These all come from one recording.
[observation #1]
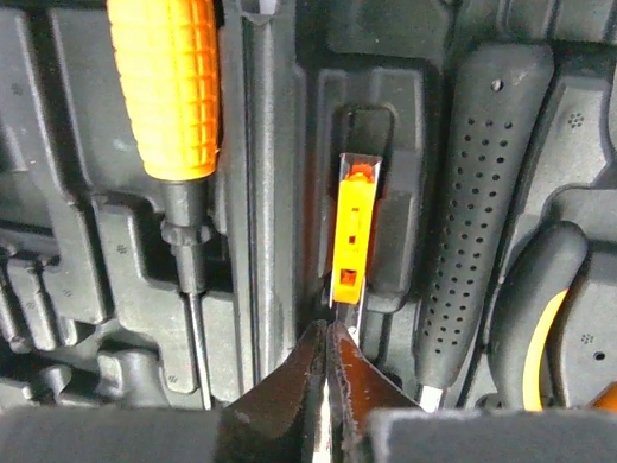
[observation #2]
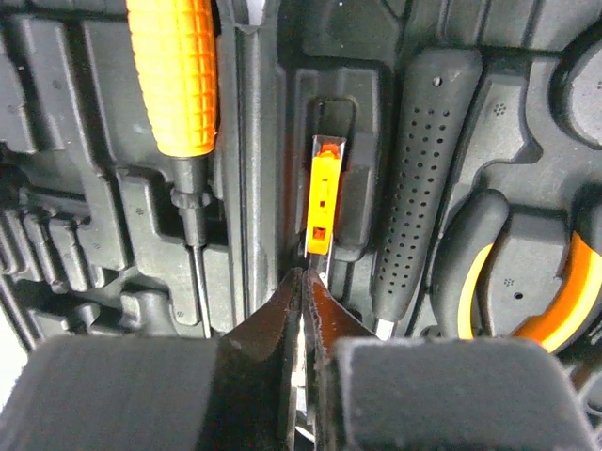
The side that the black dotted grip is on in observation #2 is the right.
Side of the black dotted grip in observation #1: right.
